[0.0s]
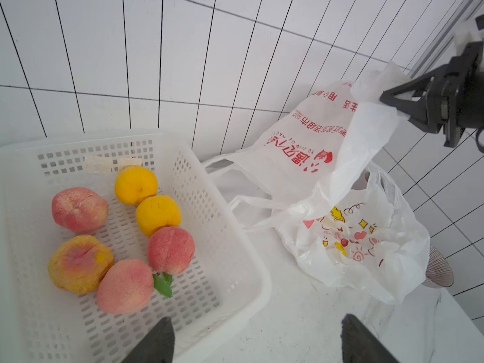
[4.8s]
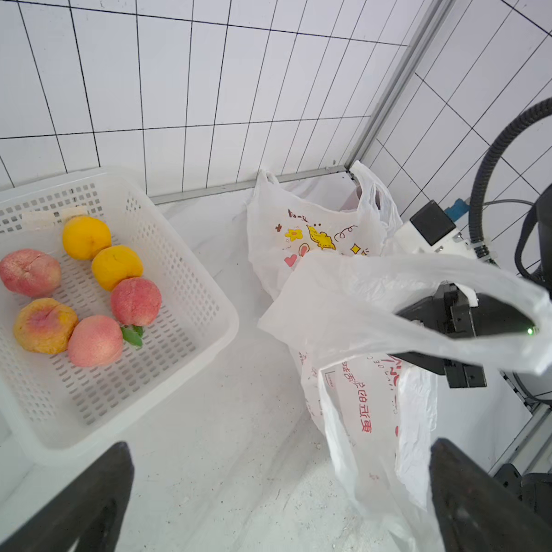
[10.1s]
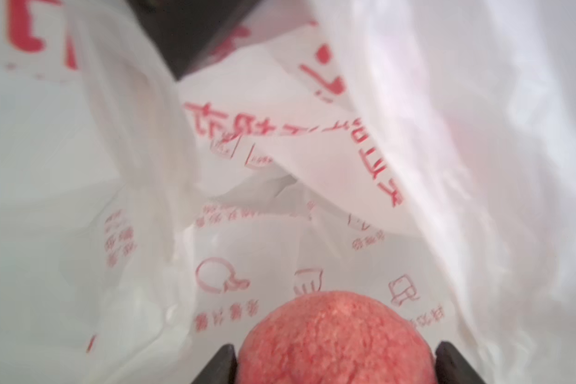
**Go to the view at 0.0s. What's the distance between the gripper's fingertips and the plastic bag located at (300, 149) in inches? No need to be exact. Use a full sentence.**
The separation between the fingertips and the plastic bag located at (300, 149) measures 17 inches.

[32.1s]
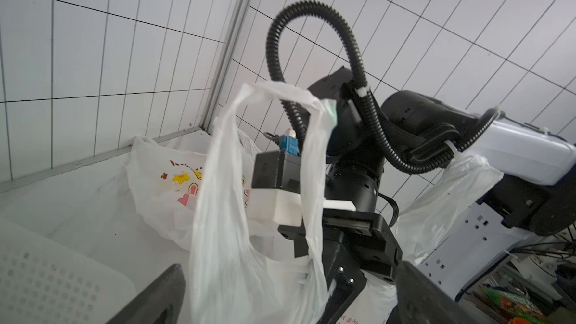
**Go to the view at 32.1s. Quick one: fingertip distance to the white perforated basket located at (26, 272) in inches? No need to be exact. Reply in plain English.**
Distance from the fingertips to the white perforated basket located at (26, 272): 13 inches.

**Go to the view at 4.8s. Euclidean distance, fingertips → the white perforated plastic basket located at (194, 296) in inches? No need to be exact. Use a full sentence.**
From the fingertips, the distance to the white perforated plastic basket located at (194, 296) comes to 16 inches.

